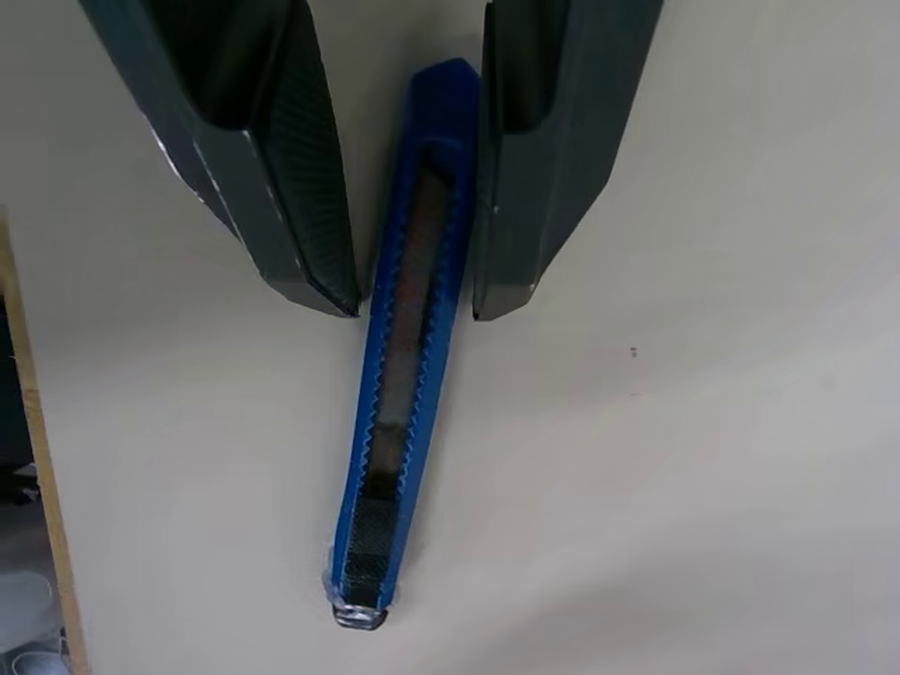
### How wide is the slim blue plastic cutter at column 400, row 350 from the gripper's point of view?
0.6 inches

